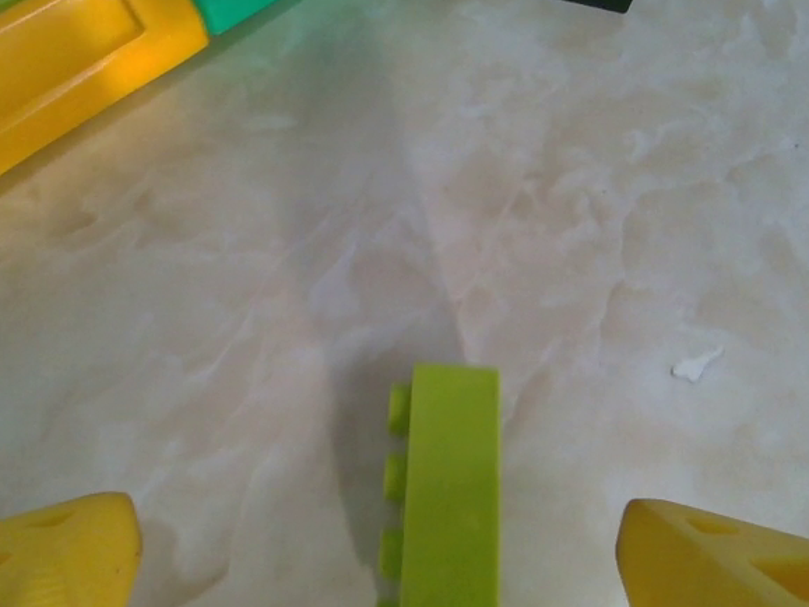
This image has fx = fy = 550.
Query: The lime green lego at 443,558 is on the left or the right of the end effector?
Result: right
